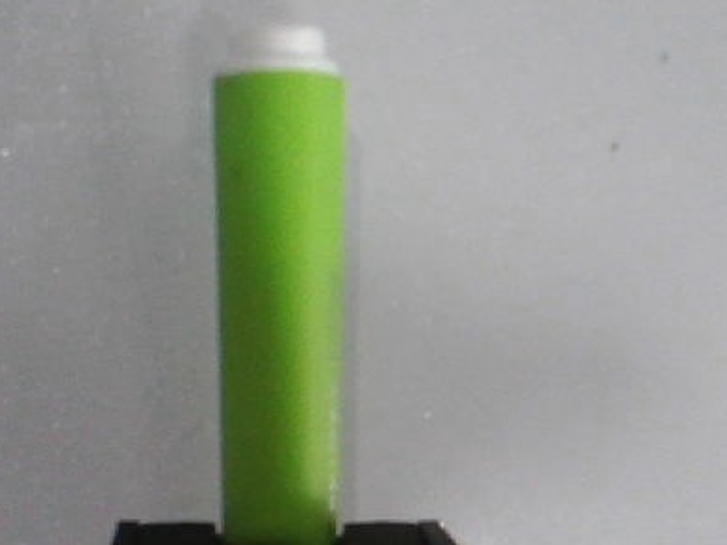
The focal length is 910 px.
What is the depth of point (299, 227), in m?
0.093
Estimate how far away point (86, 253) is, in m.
0.114
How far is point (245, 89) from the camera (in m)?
0.090
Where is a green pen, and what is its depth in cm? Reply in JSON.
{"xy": [280, 91], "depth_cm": 8.9}
